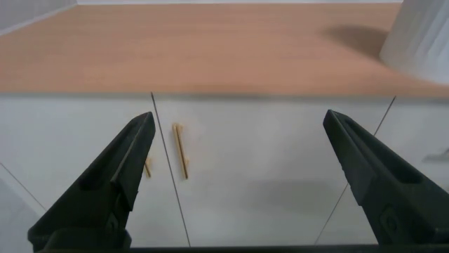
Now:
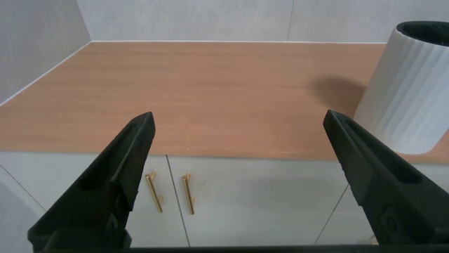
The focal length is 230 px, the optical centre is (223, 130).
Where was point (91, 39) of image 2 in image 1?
[77, 2]
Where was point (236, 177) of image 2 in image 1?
[238, 127]
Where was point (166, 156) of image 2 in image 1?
[152, 95]
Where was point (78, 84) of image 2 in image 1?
[56, 34]
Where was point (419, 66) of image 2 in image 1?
out of view
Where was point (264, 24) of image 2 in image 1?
out of view
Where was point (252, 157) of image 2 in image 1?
[259, 92]
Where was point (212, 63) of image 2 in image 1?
[211, 17]
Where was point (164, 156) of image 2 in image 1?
[149, 95]
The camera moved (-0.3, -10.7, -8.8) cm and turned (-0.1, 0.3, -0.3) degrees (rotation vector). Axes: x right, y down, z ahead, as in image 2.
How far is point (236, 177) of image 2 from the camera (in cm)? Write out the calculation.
Same point in image 1: (238, 127)
Lens distortion: small
Corrected for the turn = (238, 127) rotated by (0.1, -0.3, 0.3) degrees = (237, 127)
Parallax in y = 127 - 177 = -50 px
Pixels from centre = 127 - 130 = -3 px
Depth = (focal length · move down - pixels from centre · move ahead) / parallax = (230 · (-10.7) - (-3) · (-8.8)) / (-50) = (-2461 - 26.4) / (-50) = -2487.4 / (-50) = 49.7 cm
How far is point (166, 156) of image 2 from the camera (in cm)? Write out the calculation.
Same point in image 1: (152, 95)
Lens distortion: small
Corrected for the turn = (152, 95) rotated by (0.1, -0.3, 0.3) degrees = (151, 94)
Parallax in y = 94 - 156 = -62 px
Pixels from centre = 94 - 130 = -36 px
Depth = (focal length · move down - pixels from centre · move ahead) / parallax = (230 · (-10.7) - (-36) · (-8.8)) / (-62) = (-2461 - 316.8) / (-62) = -2777.8 / (-62) = 44.8 cm
